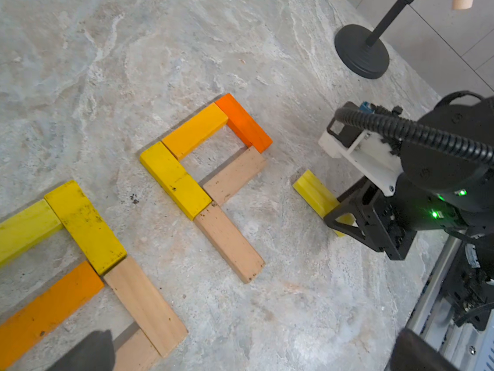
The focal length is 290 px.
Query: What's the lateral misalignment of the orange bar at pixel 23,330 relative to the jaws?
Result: left 18 cm
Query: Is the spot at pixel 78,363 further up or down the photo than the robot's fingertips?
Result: down
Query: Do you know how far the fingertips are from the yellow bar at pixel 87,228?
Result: 24 cm
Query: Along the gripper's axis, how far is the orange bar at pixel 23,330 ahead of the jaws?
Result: 9 cm
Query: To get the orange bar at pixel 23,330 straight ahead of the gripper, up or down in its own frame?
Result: down
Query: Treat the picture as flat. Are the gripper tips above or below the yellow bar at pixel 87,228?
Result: below
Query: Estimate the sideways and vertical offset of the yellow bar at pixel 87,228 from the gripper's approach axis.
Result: left 16 cm, then down 8 cm
